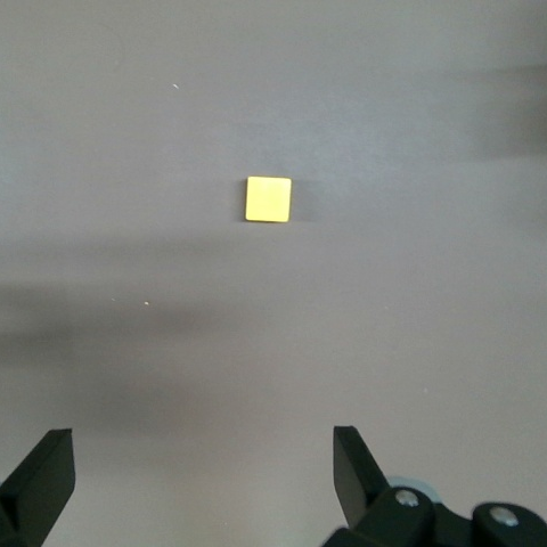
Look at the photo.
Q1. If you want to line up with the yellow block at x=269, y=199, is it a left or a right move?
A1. right

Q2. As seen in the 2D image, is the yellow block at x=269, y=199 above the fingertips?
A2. yes

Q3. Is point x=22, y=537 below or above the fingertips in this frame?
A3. below

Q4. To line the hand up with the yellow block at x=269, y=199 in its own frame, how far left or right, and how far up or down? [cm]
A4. 5.6 to the right / 10.5 up

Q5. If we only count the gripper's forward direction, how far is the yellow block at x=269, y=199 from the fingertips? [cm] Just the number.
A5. 35.6

